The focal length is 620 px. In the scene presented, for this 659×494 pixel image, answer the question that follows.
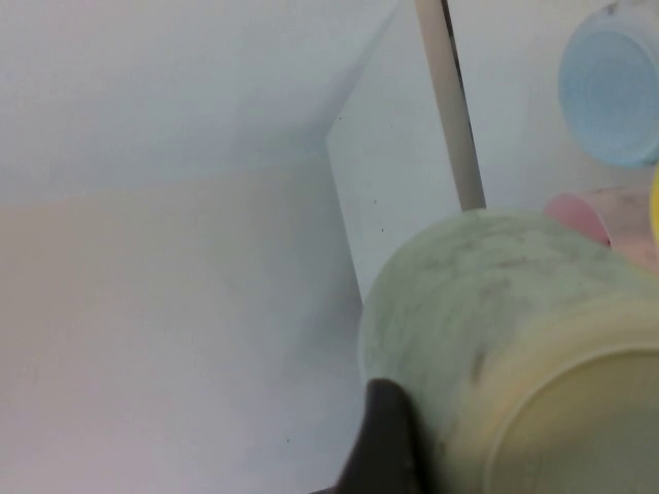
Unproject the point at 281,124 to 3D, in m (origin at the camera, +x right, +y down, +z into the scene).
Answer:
(-0.082, -0.244, 1.116)

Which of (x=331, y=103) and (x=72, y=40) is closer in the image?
(x=72, y=40)

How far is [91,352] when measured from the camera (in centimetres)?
116.4

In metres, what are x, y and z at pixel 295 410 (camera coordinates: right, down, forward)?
(-0.066, 0.304, 1.268)

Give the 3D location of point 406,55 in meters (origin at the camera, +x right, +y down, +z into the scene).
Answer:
(0.102, -0.266, 0.813)

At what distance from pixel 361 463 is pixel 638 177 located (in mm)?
416

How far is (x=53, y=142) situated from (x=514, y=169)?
0.67 meters

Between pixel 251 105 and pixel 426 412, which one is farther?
pixel 251 105

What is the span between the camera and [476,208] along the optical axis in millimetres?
745

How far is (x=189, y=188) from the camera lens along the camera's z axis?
1.26 metres

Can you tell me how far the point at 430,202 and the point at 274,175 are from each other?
0.56 metres

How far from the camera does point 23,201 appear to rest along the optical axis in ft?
3.77

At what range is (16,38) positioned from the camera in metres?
0.64

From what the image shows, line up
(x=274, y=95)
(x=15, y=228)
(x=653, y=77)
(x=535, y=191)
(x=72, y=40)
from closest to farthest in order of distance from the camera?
(x=653, y=77) → (x=535, y=191) → (x=72, y=40) → (x=274, y=95) → (x=15, y=228)

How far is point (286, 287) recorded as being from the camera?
128.8 cm

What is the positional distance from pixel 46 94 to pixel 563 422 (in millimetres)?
812

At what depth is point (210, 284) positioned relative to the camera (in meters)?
1.25

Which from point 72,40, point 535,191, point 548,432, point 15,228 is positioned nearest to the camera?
point 548,432

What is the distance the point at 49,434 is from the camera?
1135 millimetres

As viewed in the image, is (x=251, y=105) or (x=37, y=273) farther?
(x=37, y=273)

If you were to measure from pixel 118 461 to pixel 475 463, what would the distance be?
3.914 feet

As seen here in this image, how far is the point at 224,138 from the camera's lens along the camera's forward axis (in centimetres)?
111.0

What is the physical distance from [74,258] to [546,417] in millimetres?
1196
